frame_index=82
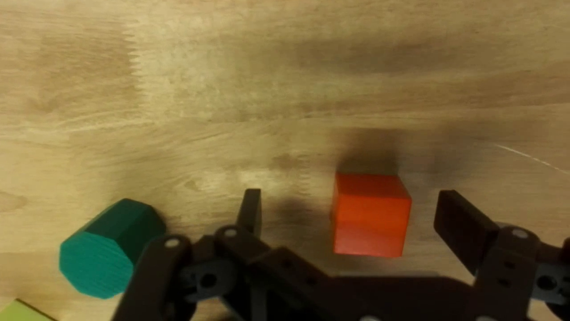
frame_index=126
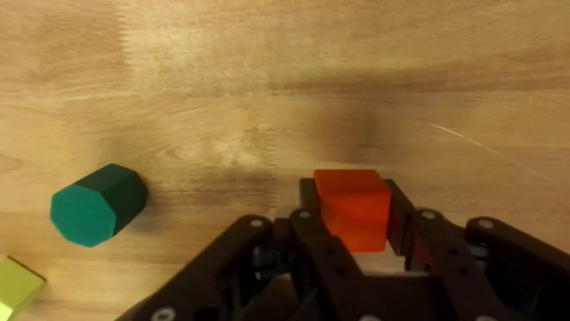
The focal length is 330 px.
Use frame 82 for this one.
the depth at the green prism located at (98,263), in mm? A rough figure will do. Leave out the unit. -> 160
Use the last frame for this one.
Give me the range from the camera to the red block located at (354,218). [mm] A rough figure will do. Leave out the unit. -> 148
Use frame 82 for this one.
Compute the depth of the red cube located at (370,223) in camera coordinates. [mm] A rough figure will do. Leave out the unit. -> 147
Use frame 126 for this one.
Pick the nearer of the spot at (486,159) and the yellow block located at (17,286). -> spot at (486,159)
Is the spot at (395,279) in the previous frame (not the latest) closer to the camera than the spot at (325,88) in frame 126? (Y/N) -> Y
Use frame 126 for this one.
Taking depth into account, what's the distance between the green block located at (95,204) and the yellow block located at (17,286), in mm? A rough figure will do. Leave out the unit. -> 124
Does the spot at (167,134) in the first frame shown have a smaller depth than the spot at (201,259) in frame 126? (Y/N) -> N
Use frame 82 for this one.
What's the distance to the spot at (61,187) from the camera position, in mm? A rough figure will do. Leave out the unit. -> 191
